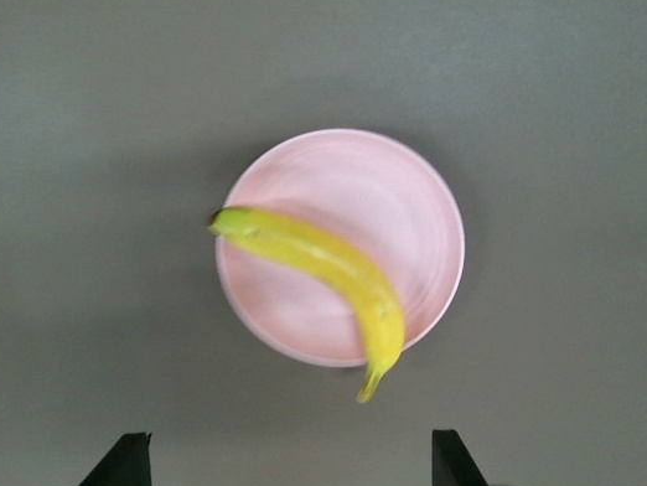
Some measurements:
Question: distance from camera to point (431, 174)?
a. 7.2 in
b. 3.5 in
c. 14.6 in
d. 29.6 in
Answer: c. 14.6 in

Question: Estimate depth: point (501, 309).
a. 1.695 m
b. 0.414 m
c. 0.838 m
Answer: b. 0.414 m

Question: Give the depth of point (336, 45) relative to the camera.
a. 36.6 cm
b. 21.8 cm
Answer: a. 36.6 cm

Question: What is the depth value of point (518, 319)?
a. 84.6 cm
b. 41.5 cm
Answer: b. 41.5 cm

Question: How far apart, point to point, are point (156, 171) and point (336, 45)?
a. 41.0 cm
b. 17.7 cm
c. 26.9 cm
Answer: b. 17.7 cm

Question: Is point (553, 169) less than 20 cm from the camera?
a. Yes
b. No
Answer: b. No

